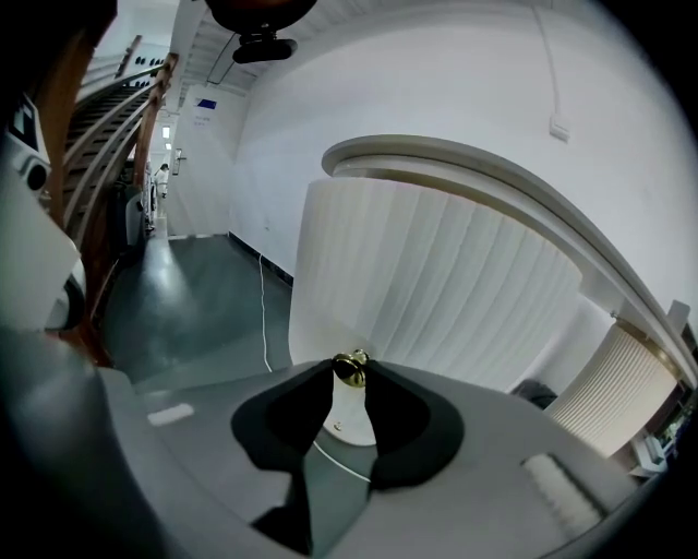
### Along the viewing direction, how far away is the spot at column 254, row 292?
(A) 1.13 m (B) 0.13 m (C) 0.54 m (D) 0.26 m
A

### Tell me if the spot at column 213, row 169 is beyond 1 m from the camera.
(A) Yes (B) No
A

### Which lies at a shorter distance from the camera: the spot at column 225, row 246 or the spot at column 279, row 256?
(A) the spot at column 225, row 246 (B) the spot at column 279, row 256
B

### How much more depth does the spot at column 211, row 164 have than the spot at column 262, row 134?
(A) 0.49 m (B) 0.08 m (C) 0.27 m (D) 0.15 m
C

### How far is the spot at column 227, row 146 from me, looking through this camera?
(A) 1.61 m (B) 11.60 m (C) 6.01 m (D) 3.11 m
A

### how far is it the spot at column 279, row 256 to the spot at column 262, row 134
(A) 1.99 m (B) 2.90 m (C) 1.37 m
C

